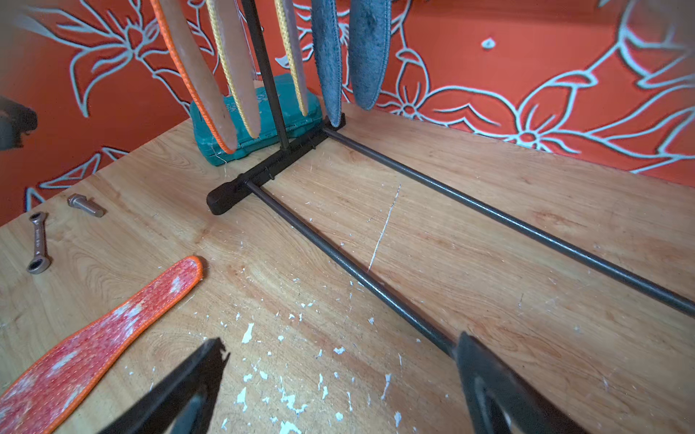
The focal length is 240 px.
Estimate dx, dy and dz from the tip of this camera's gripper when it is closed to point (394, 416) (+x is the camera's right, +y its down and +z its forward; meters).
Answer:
(0.047, 0.118, 0.119)

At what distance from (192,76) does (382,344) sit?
30.1 centimetres

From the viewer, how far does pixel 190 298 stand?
299 mm

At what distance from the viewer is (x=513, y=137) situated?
1.550 ft

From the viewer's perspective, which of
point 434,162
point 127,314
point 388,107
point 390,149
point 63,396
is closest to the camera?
point 63,396

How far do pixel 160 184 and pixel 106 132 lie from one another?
228 mm

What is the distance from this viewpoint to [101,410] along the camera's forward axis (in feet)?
0.760

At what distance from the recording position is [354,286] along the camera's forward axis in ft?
0.967

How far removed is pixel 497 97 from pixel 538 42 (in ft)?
0.290

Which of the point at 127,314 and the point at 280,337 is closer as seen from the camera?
the point at 280,337

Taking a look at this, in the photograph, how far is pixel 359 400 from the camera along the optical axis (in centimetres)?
22.4

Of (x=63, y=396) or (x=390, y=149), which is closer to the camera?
(x=63, y=396)

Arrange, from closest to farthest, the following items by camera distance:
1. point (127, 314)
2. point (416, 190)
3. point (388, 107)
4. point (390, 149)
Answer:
1. point (127, 314)
2. point (416, 190)
3. point (390, 149)
4. point (388, 107)

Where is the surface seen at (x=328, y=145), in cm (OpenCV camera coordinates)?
(-2.3, -12.3, 48.5)

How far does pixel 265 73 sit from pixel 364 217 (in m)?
0.241

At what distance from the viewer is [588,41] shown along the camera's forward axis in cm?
35.1

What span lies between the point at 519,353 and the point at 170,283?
0.398m

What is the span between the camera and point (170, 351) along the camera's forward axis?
0.261 meters

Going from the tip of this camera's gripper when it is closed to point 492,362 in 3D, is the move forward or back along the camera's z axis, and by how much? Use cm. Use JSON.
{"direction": "back", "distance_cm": 1.8}

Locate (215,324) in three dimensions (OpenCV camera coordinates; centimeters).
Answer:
(-14.1, 12.0, 27.6)

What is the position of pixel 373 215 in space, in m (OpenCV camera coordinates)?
(0.049, 0.006, 0.363)

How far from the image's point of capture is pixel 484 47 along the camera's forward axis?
1.363 feet

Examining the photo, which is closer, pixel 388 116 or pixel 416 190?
pixel 416 190

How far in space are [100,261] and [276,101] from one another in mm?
332

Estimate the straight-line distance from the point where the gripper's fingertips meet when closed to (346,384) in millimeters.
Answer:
172

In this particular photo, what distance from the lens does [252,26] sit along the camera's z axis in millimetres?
310

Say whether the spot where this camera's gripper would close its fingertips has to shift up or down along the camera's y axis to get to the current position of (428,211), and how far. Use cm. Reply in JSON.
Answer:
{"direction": "up", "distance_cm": 5.1}
